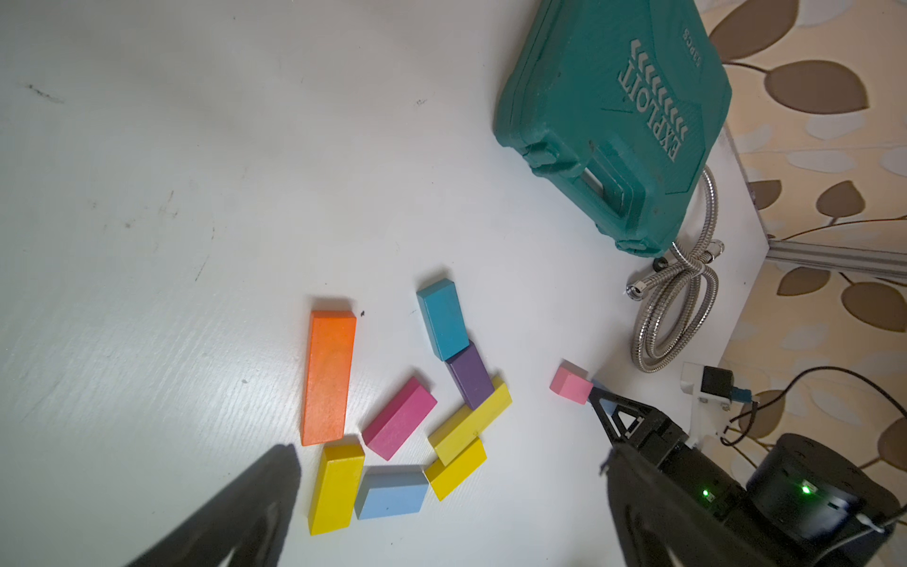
(1) What's the distance between the small light blue block at column 392, row 494 and the pink block at column 404, row 412?
Solution: 0.073 m
(2) What's the distance between the purple block at column 467, row 367 and the orange block at column 332, row 335?
Solution: 0.126 m
(3) Give your best guess for how wide the small light blue block at column 392, row 494 is.
Solution: 0.036 m
(4) The pink block at column 404, row 412 and the orange block at column 332, row 335: which one is nearer to the camera?
Solution: The orange block
(5) Length of the orange block at column 332, row 335 (longest side)?
Solution: 0.092 m
(6) How much jaw opening does the pink block at column 404, row 412 require?
Solution: 0.032 m
(7) Tell me how long the small light blue block at column 392, row 494 is, end to end.
Solution: 0.063 m
